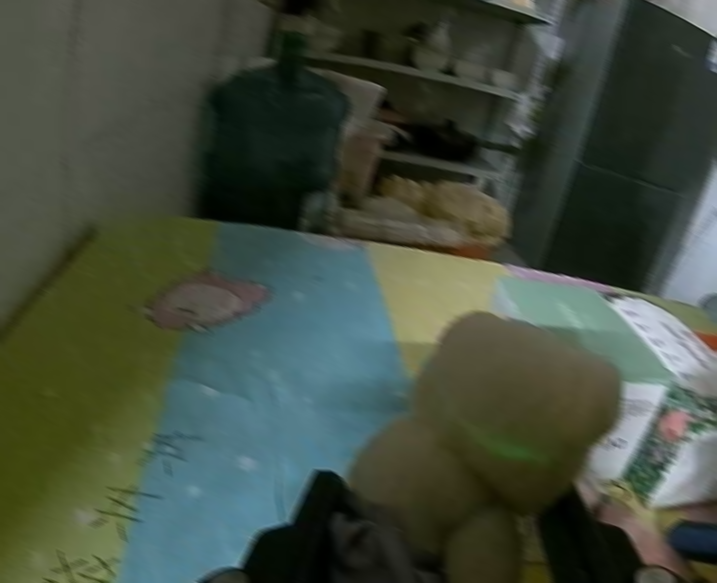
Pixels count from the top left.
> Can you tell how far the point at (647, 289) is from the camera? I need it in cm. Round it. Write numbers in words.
Two hundred twenty-six centimetres.
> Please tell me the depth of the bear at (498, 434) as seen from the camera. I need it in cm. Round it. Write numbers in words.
Nine centimetres.
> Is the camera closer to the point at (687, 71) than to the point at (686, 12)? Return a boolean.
True
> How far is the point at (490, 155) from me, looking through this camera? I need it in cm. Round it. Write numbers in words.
Two hundred twelve centimetres.
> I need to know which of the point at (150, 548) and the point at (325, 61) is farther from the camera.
The point at (325, 61).
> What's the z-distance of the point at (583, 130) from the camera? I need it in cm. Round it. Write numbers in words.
One hundred seventy-nine centimetres.
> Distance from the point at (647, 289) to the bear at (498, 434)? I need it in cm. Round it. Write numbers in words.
Two hundred fifty-seven centimetres.
